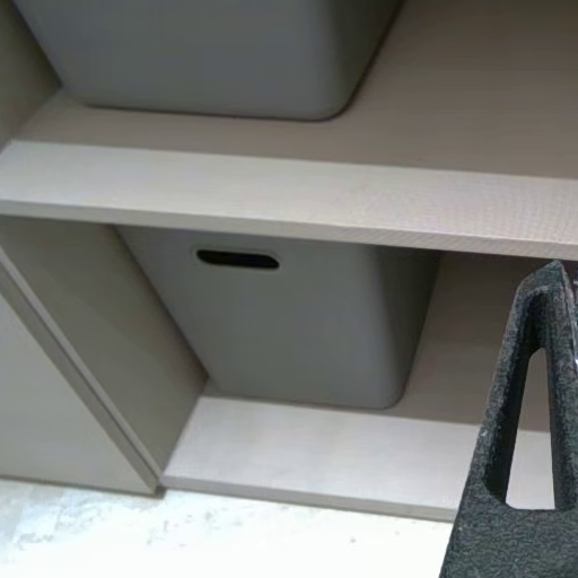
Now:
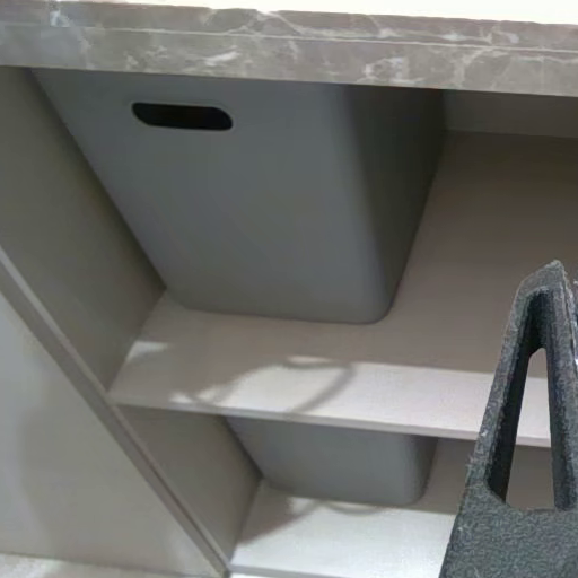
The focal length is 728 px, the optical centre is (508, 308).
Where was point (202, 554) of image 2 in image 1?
[130, 465]
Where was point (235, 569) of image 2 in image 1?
[170, 482]
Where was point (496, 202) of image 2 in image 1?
[490, 7]
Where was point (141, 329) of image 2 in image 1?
[21, 127]
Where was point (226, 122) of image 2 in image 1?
out of view
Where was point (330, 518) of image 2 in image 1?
[288, 425]
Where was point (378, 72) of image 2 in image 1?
out of view
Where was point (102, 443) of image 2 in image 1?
out of view
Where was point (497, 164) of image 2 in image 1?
out of view
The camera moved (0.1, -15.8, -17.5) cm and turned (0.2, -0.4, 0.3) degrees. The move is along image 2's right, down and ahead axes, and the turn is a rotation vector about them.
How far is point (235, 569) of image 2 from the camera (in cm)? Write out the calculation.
In image 1: (170, 482)
Lens distortion: small
Without the rotation = (170, 482) rotated by (-0.2, 0.4, -0.3) degrees = (177, 486)
Disparity in y = 486 - 569 = -83 px
Pixels from centre = 486 - 308 = 178 px
Depth = (focal length × move down - pixels from centre × move ahead) / disparity = (728 × (-15.8) - 178 × (-17.5)) / (-83) = (-11502.4 - (-3115)) / (-83) = -8387.4 / (-83) = 101.1 cm
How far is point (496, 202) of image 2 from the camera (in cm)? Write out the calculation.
In image 1: (490, 7)
Lens distortion: small
Without the rotation = (490, 7) rotated by (-0.2, 0.4, -0.3) degrees = (494, 10)
Disparity in y = 10 - 202 = -192 px
Pixels from centre = 10 - 308 = -298 px
Depth = (focal length × move down - pixels from centre × move ahead) / disparity = (728 × (-15.8) - (-298) × (-17.5)) / (-192) = (-11502.4 - 5215) / (-192) = -16717.4 / (-192) = 87.1 cm
